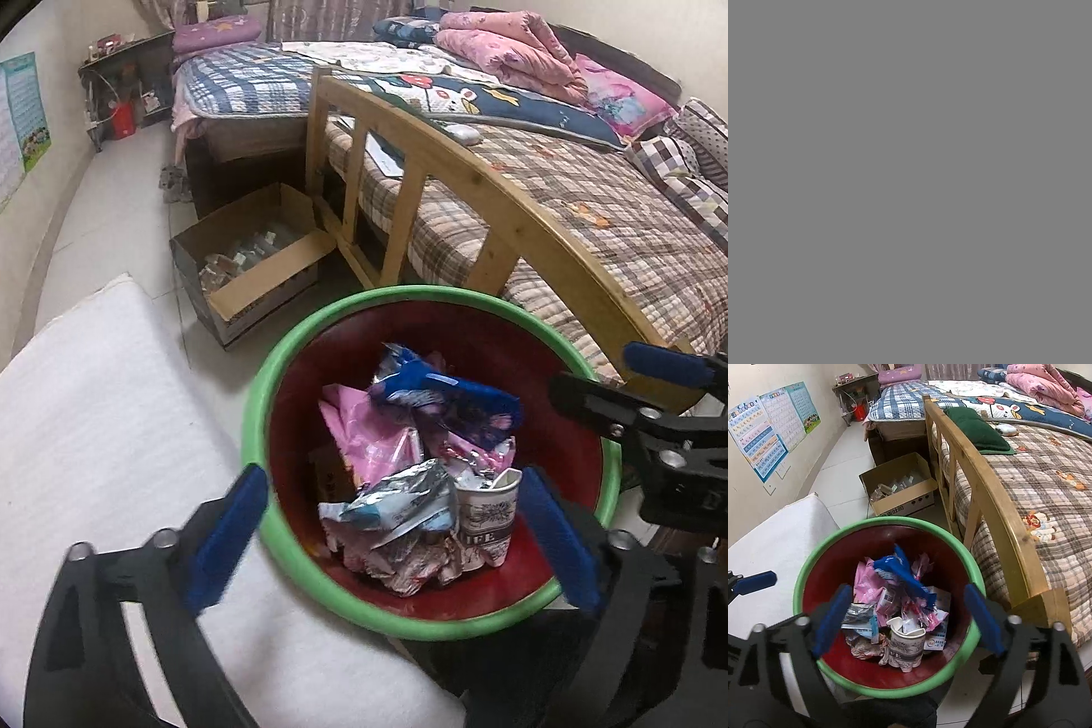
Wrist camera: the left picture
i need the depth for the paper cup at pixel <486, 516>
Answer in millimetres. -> The paper cup at pixel <486, 516> sits about 221 millimetres away.
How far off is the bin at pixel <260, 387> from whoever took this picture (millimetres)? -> Around 192 millimetres.
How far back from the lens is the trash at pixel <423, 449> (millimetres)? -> I'd say 259 millimetres.
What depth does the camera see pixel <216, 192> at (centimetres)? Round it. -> About 66 centimetres from the camera.
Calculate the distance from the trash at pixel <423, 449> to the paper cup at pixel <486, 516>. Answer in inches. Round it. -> I'd say 3 inches.
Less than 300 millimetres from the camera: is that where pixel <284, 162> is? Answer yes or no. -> no
